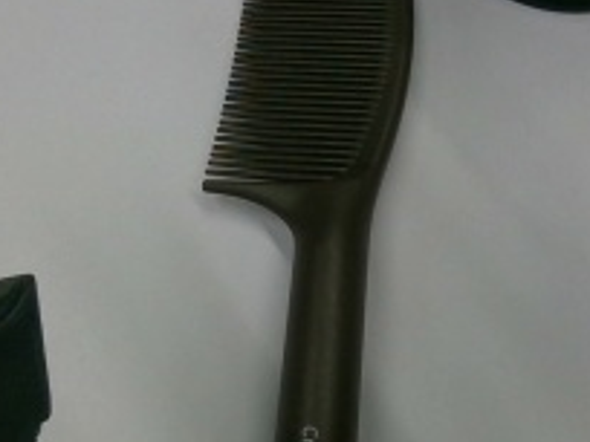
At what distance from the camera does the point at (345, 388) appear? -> The point at (345, 388) appears at a camera distance of 13.9 centimetres.
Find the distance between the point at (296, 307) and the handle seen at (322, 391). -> Measured in 3D, the distance from the point at (296, 307) to the handle seen at (322, 391) is 2.1 centimetres.
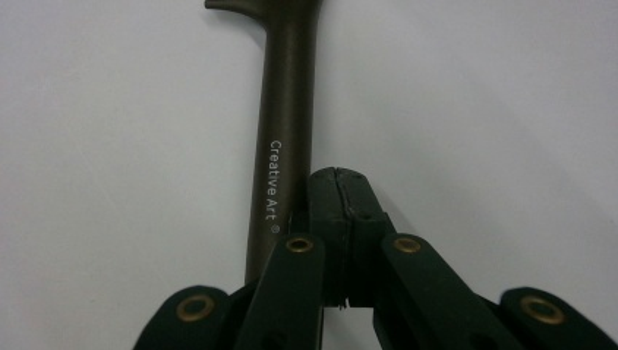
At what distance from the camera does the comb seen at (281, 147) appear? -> The comb seen at (281, 147) appears at a camera distance of 8.8 centimetres.
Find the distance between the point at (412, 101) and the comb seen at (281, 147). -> Measured in 3D, the distance from the point at (412, 101) to the comb seen at (281, 147) is 6.3 centimetres.
